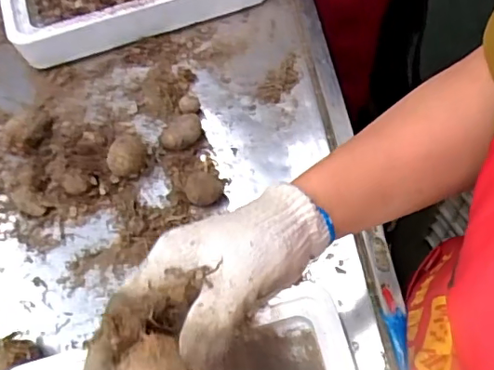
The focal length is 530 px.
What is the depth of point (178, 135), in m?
0.555
